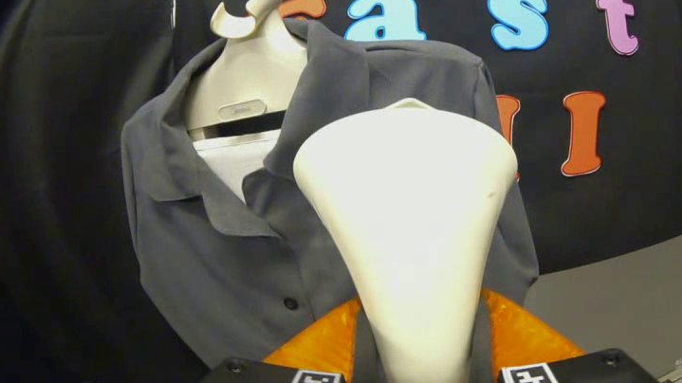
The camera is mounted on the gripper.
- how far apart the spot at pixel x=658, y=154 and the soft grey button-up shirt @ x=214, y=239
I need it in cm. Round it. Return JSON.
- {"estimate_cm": 142}
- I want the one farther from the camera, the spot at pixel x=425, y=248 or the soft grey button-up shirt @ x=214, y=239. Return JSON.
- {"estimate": "soft grey button-up shirt @ x=214, y=239"}
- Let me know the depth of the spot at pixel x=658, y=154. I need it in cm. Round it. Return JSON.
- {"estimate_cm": 72}
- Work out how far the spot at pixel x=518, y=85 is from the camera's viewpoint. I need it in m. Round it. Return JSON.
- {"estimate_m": 0.80}
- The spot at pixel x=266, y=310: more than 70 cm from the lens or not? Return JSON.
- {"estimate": false}
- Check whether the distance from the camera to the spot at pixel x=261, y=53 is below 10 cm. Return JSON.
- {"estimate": false}
